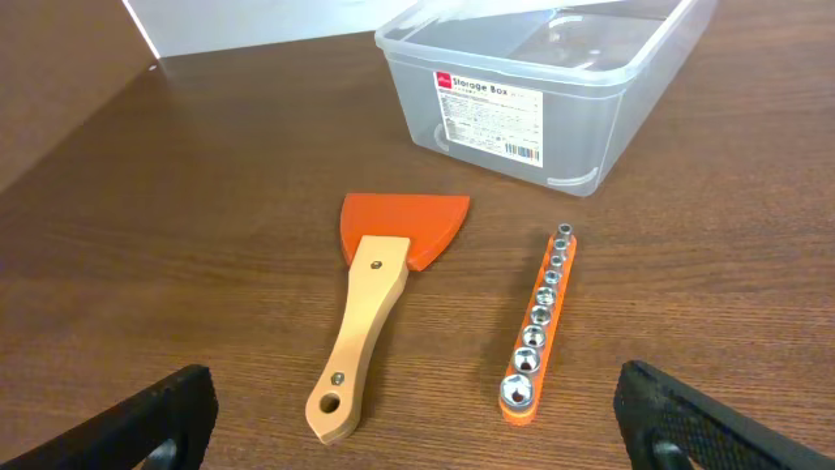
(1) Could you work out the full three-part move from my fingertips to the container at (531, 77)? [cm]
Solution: right by 6.5, up by 4.7, forward by 18.7
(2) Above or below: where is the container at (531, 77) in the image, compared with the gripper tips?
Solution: above
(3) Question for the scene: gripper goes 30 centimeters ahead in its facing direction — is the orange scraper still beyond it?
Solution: no
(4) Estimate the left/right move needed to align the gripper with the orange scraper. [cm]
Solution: left by 1.4
